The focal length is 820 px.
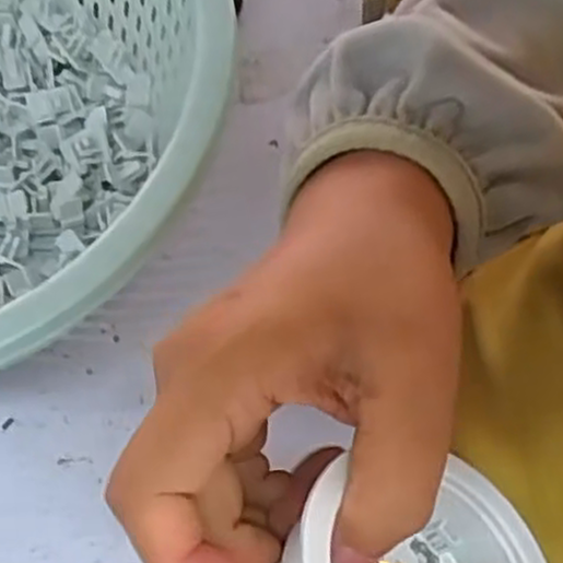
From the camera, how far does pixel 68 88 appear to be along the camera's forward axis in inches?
13.88

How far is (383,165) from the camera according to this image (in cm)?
23.9

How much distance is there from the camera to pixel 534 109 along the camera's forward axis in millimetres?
247

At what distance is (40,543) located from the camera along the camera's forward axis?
0.946 ft

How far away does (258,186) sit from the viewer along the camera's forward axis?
37.1cm

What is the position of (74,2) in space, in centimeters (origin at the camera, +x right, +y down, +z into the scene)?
(-9.1, -11.9, 36.5)

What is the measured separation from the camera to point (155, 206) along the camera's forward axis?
0.805ft

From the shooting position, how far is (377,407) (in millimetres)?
194

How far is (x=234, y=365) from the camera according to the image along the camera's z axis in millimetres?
183

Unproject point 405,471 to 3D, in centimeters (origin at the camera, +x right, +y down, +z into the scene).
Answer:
(2.7, 4.4, 18.9)

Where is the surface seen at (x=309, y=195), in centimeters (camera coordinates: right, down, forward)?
(0.7, -2.4, 25.1)

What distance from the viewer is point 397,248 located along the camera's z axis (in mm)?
217
